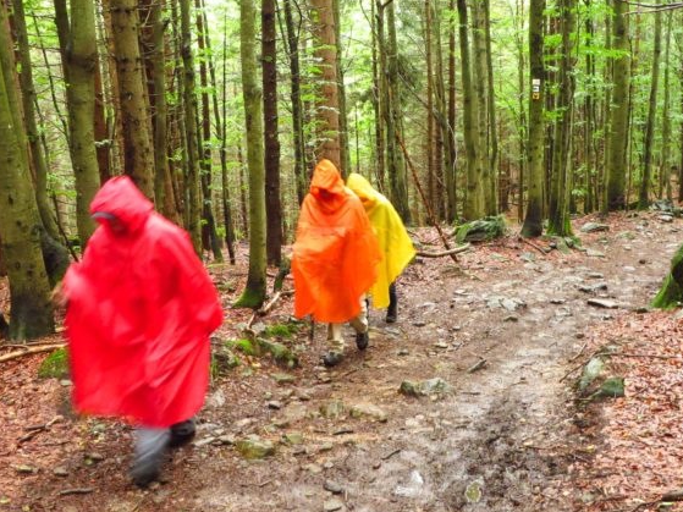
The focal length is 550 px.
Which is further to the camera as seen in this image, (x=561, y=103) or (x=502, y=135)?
(x=502, y=135)

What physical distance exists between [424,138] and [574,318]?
22.2m

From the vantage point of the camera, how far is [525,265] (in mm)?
11430

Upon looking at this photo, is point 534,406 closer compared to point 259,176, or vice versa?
point 534,406

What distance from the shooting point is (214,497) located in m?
3.93

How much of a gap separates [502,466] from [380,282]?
373cm

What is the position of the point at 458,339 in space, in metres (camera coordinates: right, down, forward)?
(1.62, 1.15, 7.56)

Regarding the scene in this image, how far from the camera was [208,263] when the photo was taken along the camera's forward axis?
14307 millimetres

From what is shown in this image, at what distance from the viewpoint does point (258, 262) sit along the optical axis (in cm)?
771

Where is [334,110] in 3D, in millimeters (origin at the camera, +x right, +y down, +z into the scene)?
(-160, -3244, 12188)

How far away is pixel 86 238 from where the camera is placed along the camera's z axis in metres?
6.71

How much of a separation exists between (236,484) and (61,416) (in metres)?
1.85

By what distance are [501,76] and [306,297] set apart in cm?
2321

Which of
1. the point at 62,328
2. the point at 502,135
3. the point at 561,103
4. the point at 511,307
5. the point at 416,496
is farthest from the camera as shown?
the point at 502,135

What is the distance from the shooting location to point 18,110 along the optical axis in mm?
7592

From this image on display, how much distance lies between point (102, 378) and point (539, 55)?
11.8 metres

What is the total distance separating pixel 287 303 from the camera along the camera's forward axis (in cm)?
853

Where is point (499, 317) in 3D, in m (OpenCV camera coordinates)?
(2.41, 0.93, 8.33)

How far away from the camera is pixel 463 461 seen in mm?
4329

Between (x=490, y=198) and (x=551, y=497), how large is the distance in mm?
15636

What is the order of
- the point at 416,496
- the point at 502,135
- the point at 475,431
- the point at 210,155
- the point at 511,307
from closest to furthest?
the point at 416,496 < the point at 475,431 < the point at 511,307 < the point at 210,155 < the point at 502,135

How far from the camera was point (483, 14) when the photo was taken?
1502 centimetres

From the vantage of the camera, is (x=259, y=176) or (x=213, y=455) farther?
(x=259, y=176)
